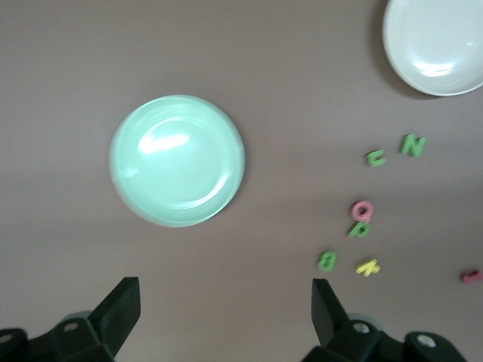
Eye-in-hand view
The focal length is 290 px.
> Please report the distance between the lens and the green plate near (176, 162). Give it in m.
0.470
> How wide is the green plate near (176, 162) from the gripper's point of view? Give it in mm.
210
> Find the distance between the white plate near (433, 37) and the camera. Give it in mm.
449
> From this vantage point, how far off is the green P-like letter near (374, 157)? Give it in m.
0.474
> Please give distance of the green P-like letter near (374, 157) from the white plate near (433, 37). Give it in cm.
20.4
